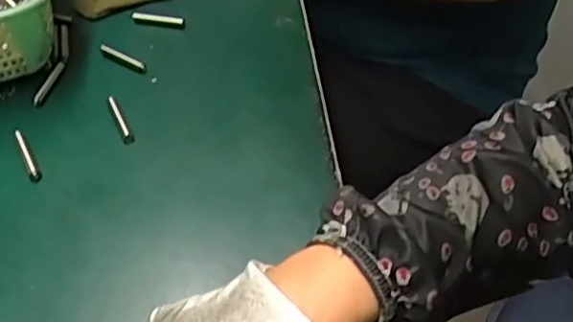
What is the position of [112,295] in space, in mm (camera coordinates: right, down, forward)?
(-100, 77, 349)

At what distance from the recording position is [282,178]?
1.378 feet

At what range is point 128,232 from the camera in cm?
38.3

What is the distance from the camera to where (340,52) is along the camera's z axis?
0.693 meters

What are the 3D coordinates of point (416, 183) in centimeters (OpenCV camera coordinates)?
(6.4, 1.1, 29.8)

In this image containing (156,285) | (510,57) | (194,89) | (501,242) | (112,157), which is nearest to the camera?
(501,242)

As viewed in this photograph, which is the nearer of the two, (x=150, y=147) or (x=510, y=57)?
(x=150, y=147)

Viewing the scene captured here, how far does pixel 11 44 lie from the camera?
0.454m

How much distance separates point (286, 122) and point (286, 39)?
0.105 m

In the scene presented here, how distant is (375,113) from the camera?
694 mm

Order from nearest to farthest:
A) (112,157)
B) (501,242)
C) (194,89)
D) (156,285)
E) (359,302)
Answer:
(359,302) → (501,242) → (156,285) → (112,157) → (194,89)

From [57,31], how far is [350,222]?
0.381 m

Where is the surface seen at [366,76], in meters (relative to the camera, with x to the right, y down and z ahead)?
(0.091, -0.097, 0.695)

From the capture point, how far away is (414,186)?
0.977 feet

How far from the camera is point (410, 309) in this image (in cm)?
26.5

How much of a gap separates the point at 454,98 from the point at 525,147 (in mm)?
412

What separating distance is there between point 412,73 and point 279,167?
0.312m

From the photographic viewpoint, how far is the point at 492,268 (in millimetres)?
298

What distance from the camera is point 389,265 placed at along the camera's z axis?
0.864ft

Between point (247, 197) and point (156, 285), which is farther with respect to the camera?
point (247, 197)

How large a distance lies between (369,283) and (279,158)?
0.188 m

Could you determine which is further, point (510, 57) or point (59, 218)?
point (510, 57)

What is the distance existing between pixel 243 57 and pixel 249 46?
1.6cm
